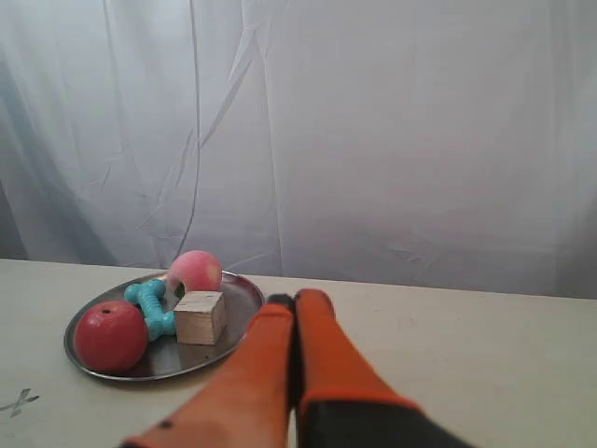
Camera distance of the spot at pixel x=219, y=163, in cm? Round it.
Depth: 87 centimeters.
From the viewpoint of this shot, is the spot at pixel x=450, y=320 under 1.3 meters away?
Yes.
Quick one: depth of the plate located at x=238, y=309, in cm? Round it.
It's roughly 67 centimeters from the lens.
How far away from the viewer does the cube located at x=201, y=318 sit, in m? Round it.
The camera is 0.58 meters from the cube located at x=201, y=318.
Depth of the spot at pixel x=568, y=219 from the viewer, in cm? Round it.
Depth: 74 centimeters.
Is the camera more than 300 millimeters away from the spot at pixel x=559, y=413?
Yes.
